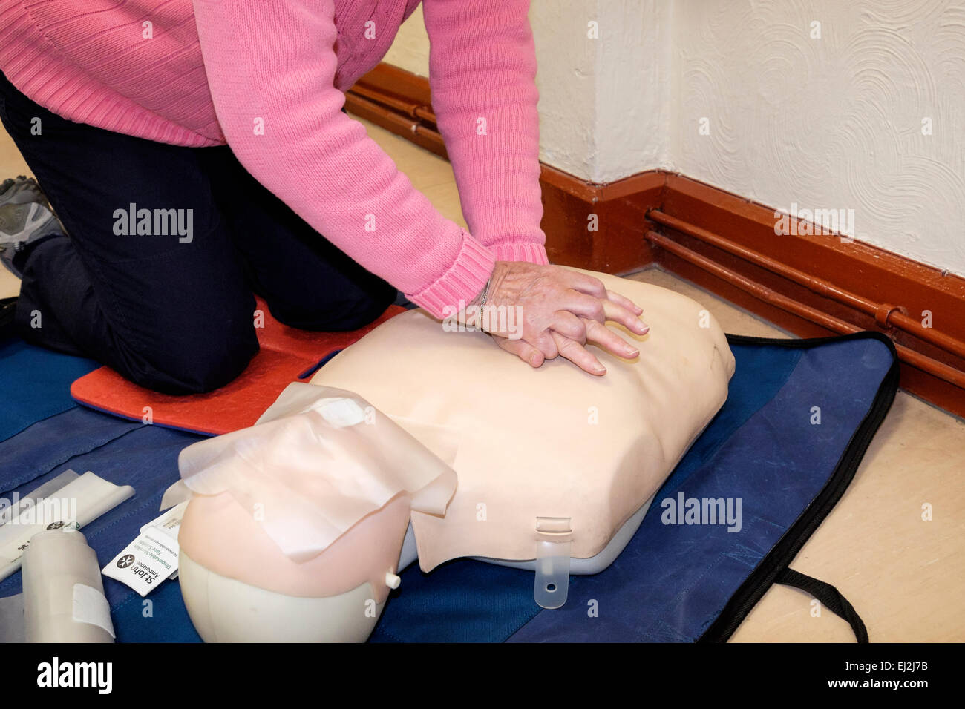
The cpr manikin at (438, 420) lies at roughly 1187 millimeters from the camera.
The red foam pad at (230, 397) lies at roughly 1488 millimeters from the camera.
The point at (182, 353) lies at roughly 1459 millimeters from the camera.
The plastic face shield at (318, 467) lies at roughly 1092 millimeters from the camera.
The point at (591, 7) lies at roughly 1634 millimeters from the camera.
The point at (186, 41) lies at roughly 1208 millimeters from the camera.
